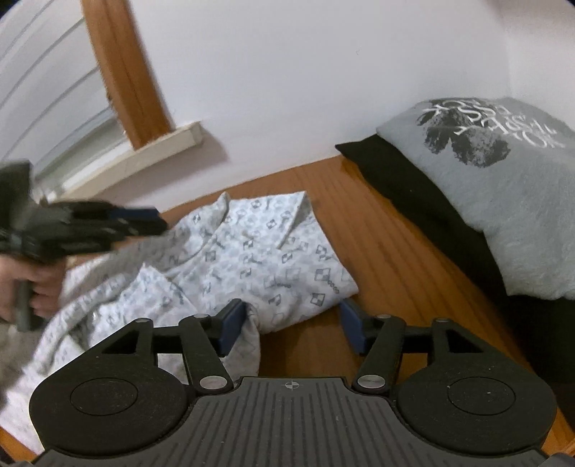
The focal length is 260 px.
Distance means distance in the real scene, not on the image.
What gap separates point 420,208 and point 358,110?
0.699 feet

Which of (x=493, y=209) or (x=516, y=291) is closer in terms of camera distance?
(x=516, y=291)

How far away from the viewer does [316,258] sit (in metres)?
0.20

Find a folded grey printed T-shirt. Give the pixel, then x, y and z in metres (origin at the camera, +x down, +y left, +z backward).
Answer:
(503, 172), at (-0.058, -0.178, -0.173)

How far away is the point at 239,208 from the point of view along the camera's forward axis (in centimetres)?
28.8

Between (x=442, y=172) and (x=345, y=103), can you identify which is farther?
(x=345, y=103)

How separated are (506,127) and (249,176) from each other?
0.36 meters

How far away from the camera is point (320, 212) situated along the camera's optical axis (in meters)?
0.28

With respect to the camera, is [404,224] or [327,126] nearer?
[404,224]

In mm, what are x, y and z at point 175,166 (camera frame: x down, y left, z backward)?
(-116, 180, -376)

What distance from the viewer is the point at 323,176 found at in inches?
13.40

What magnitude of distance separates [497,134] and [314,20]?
0.27 metres

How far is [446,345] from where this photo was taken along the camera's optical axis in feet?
0.23

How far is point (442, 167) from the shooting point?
9.08 inches

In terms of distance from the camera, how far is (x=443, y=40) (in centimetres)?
28.7

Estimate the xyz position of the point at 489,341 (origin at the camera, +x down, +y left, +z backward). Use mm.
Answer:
(57, -111, -117)

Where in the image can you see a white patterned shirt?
(252, 259)

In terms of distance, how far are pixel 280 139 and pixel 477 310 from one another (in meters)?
0.33

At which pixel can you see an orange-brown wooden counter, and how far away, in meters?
(388, 252), 0.203 meters

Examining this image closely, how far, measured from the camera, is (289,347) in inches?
6.29
